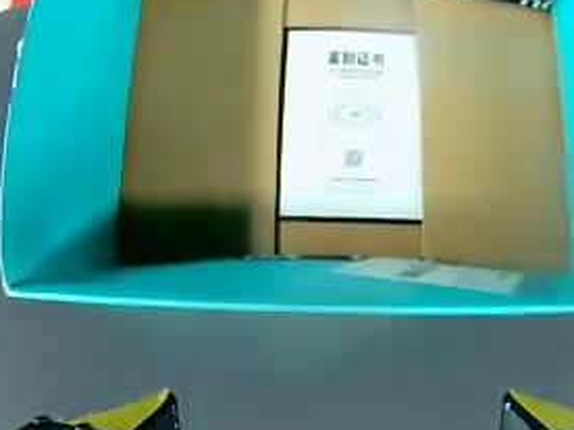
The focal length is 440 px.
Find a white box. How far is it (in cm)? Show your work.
Position in the image: (352, 160)
Edges: (283, 124), (419, 124)
Span in pixels = 419 - 283 = 136 px
Physical span ≈ 11.0 cm
Distance = focal length * physical span / span in pixels = 440 * 11.0 / 136 = 35.6 cm
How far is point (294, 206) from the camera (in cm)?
34.5
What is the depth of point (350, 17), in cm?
34.3
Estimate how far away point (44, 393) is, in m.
0.346
